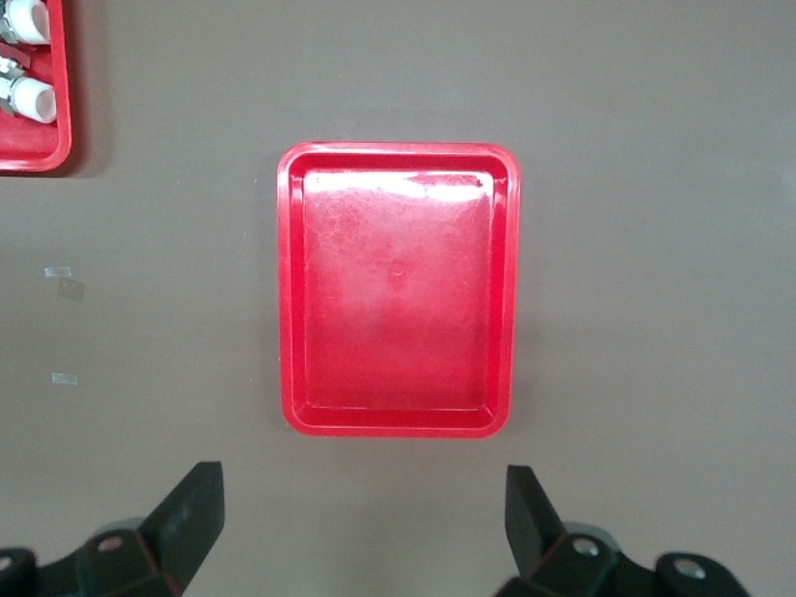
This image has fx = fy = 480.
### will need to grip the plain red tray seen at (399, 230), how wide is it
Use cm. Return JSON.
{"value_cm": 26.2}

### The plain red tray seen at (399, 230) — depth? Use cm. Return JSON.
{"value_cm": 55.6}

